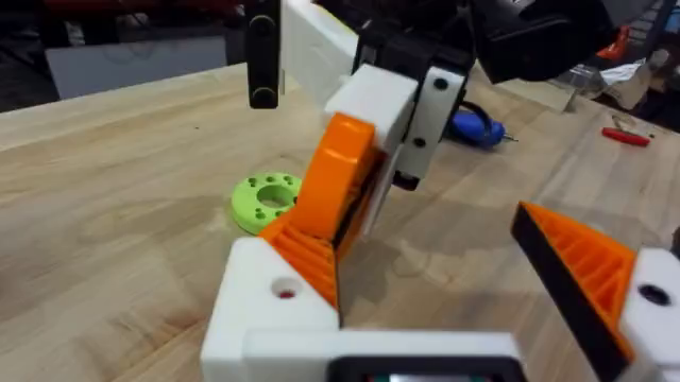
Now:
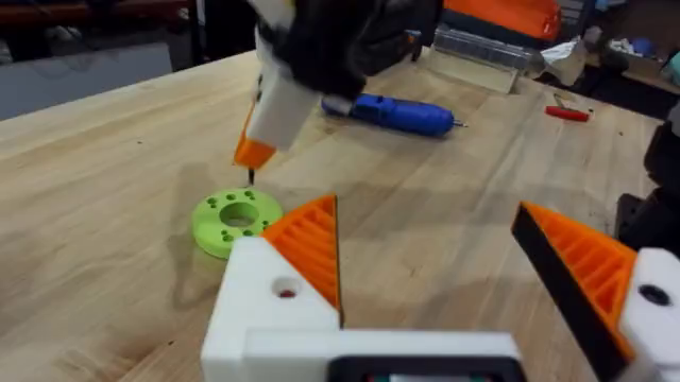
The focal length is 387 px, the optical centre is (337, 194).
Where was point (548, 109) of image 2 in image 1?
[605, 131]
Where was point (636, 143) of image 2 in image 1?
out of view
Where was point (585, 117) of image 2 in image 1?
[645, 142]
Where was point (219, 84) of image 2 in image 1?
hidden
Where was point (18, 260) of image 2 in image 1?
[83, 224]
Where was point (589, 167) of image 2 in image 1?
[645, 194]
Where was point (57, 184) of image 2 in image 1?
[121, 158]
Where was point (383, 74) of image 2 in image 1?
hidden
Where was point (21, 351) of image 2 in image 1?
[82, 306]
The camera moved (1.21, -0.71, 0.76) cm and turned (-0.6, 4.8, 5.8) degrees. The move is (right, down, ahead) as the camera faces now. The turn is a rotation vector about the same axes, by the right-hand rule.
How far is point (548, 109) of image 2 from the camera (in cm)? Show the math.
Same point in image 1: (605, 131)
Lens distortion: small
Without the rotation = (605, 131) rotated by (0.6, -4.8, -5.8) degrees = (553, 106)
Shift in x = 553 − 548 = 5 px, too small to triangulate
Depth ≈ 76.1 cm
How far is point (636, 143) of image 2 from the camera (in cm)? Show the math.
Same point in image 1: out of view, so can't triangulate
Depth ≈ 70.4 cm
